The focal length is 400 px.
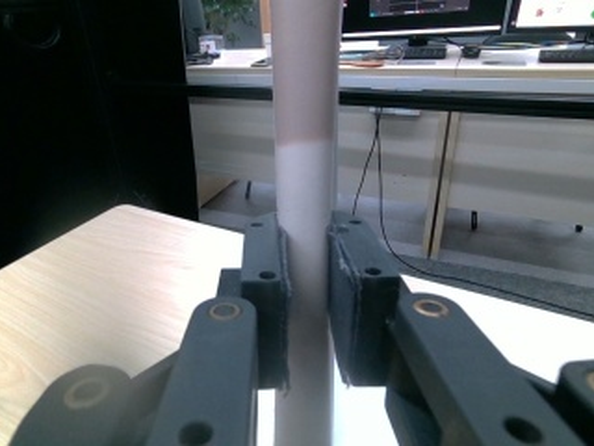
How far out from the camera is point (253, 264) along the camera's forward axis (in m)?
0.08

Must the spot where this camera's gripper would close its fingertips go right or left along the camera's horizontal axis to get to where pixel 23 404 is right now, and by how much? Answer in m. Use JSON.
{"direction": "left", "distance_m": 0.273}

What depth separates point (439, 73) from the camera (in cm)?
129.7

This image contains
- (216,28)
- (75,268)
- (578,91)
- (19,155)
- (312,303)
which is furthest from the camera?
(216,28)

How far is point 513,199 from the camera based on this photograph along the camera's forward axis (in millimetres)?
1507

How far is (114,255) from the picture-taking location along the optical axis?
0.61 meters

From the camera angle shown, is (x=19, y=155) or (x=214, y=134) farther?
(x=214, y=134)

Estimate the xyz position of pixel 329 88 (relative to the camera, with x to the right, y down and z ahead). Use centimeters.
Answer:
(0.7, -2.9, 8.6)

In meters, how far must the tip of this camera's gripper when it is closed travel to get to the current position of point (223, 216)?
2.03

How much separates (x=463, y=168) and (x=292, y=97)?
155.6 centimetres

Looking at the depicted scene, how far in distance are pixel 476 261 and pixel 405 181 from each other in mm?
486

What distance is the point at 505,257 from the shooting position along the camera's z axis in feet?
5.79

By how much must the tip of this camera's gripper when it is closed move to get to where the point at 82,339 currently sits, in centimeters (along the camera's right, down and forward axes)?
(-25.3, 13.1, 34.4)

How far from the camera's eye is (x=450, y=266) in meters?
1.72

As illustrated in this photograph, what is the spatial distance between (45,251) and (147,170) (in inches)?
40.14

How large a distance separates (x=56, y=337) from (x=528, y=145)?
1.47m

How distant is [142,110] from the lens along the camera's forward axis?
146.3 cm

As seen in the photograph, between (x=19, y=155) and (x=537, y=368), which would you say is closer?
(x=537, y=368)

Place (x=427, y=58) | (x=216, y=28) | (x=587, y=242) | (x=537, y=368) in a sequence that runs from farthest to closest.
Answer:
(x=216, y=28) > (x=587, y=242) > (x=427, y=58) > (x=537, y=368)

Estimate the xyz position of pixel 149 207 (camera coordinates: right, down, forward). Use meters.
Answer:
(-0.632, -0.068, 1.682)

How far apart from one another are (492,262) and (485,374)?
6.105ft

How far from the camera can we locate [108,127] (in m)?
1.50

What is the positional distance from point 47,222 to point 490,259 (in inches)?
70.15

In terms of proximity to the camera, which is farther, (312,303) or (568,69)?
(568,69)

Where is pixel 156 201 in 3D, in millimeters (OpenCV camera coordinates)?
(-589, -90, 1653)

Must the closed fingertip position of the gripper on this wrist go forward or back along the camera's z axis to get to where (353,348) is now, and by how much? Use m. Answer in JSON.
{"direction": "back", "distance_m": 0.035}

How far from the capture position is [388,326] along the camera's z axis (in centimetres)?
7.5
